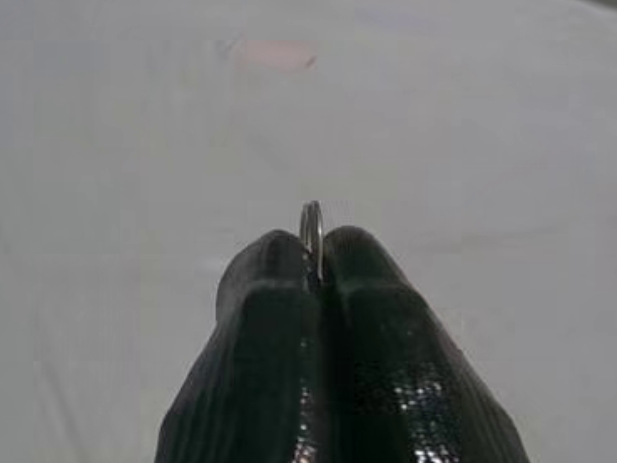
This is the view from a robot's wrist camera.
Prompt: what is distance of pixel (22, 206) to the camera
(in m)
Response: Pixel (22, 206) has a depth from the camera of 0.188m.

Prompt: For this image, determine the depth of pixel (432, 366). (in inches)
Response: In this image, the depth of pixel (432, 366) is roughly 2.6in.

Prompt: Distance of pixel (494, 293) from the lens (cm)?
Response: From the lens, pixel (494, 293) is about 21.3cm away.

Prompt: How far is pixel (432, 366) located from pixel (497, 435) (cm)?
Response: Between pixel (432, 366) and pixel (497, 435), the distance is 0.8cm.

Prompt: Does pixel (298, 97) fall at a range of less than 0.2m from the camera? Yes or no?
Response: no

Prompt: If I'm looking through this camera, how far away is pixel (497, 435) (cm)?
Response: Pixel (497, 435) lies at roughly 6.5cm from the camera.

